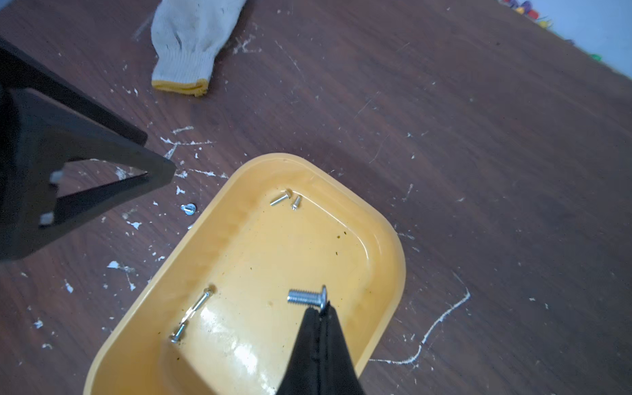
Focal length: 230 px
Camera distance of the shallow yellow-orange plastic storage box at (395, 241) (cm)? Answer in a sentence.
=> The shallow yellow-orange plastic storage box at (395, 241) sits 18.4cm from the camera.
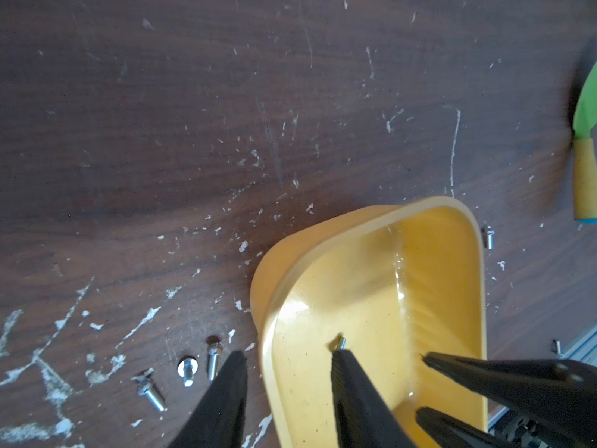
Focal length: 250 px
Camera distance of the surface at (463, 335) (cm)? Answer in a sentence.
=> The surface at (463, 335) sits 20.4cm from the camera.
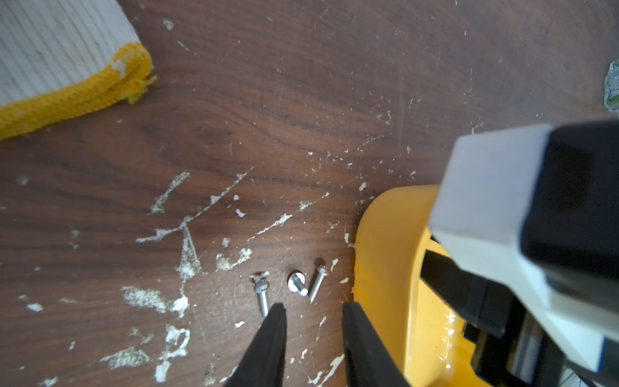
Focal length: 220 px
Camera distance of the yellow cuff at (71, 102) (cm)? Answer in a sentence.
=> The yellow cuff at (71, 102) sits 8.7cm from the camera.
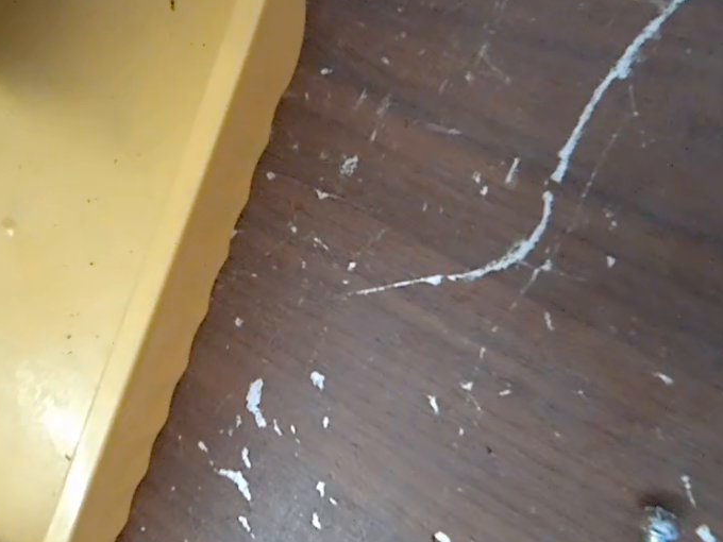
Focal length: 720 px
Camera distance of the surface at (380, 352) (cm)? Answer in a sentence.
=> The surface at (380, 352) sits 19.4cm from the camera.
